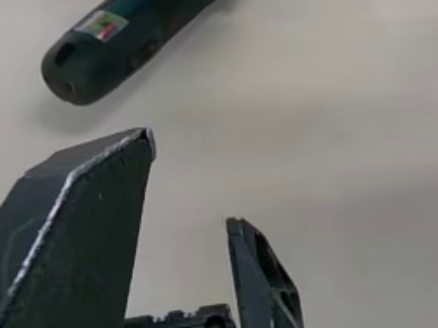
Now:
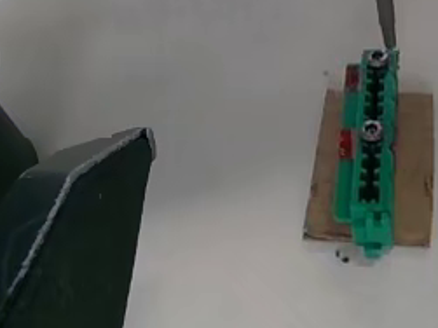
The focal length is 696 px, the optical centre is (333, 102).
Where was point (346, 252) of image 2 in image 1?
out of view
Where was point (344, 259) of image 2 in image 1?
out of view
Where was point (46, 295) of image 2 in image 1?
on the gripper
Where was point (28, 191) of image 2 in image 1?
on the gripper
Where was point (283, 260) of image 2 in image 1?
out of view
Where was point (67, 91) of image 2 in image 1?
out of view
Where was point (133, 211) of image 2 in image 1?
on the gripper
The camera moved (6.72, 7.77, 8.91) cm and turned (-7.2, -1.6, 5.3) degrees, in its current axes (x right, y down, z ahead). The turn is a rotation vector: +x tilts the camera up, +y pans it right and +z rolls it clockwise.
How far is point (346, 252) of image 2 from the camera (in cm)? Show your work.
Match in image 1: out of view, so can't triangulate
Depth by eye: about 15.1 cm
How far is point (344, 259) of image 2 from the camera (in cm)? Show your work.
Match in image 1: out of view, so can't triangulate
Depth by eye: about 15.0 cm
